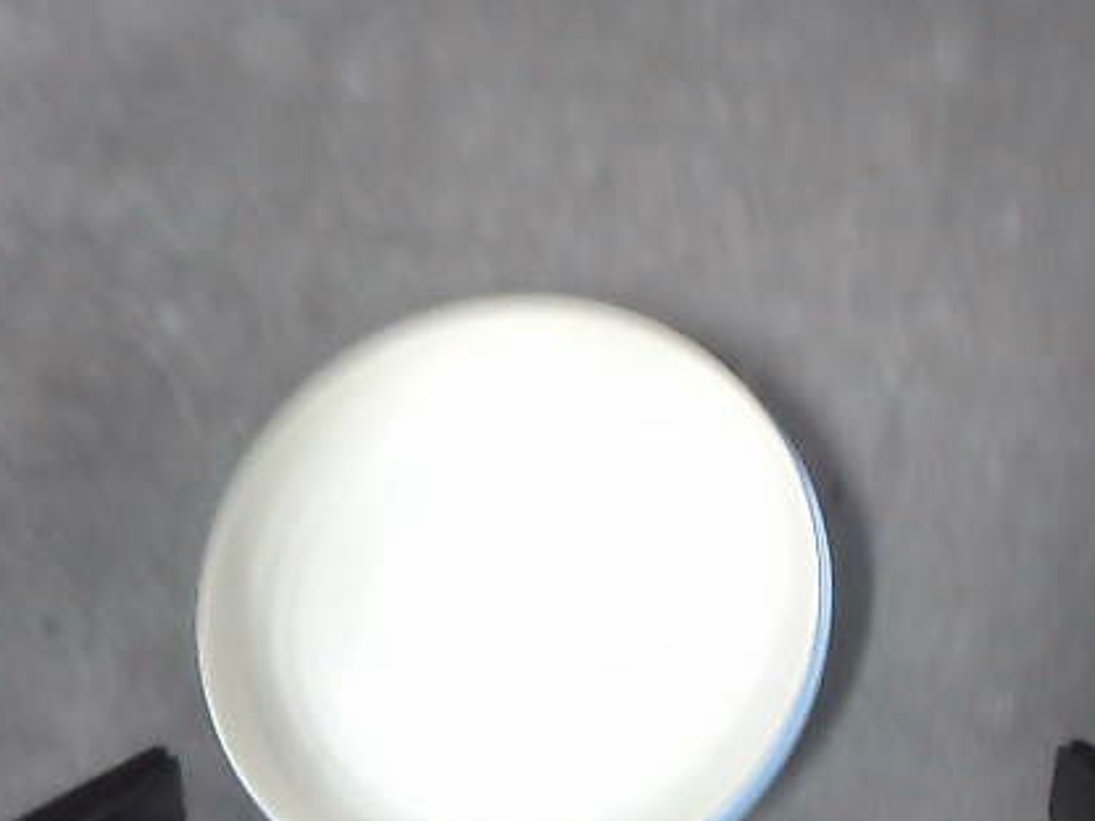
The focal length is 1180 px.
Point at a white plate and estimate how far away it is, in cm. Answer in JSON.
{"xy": [517, 593], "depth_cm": 40.5}
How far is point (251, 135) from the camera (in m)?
0.521
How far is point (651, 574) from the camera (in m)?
0.399
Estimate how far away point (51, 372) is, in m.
0.500
